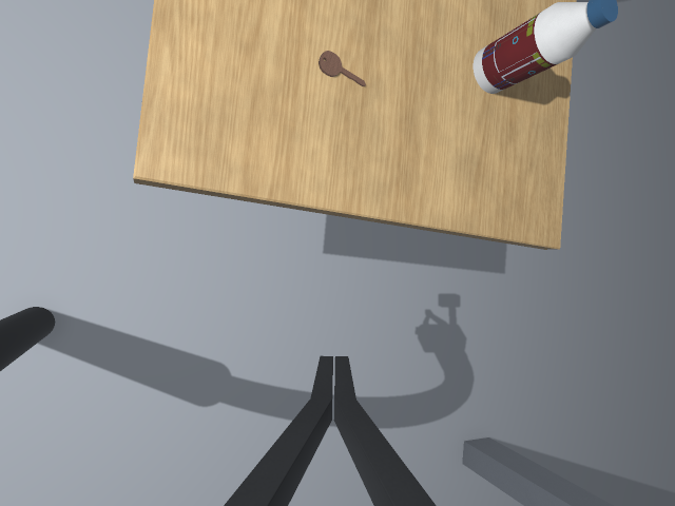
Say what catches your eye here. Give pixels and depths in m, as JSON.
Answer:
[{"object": "bottle", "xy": [540, 42], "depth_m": 0.415}, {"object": "key", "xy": [335, 67], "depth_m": 0.406}]

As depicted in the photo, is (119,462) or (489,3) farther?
(119,462)

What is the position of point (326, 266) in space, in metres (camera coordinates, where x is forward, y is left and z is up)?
(1.411, 0.041, -0.049)

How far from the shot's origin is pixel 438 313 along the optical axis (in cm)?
164.2

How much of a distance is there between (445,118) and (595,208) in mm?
2118

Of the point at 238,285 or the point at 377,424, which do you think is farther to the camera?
the point at 377,424

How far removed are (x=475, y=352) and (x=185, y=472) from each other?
1257 mm

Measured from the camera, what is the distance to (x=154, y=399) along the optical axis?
1.159 meters

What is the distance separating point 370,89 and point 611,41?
258.0 centimetres

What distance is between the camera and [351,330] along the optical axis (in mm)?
1457

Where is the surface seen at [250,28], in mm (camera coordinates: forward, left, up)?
(370, 85, 219)

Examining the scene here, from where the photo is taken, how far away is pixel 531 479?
55.73 inches

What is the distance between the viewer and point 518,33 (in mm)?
437

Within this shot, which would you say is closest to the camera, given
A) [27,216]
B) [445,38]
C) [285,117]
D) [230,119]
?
[230,119]

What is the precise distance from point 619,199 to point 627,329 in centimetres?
77.6

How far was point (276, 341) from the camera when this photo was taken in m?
1.328

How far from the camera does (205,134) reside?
1.154ft

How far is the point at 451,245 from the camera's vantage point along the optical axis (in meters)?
1.676
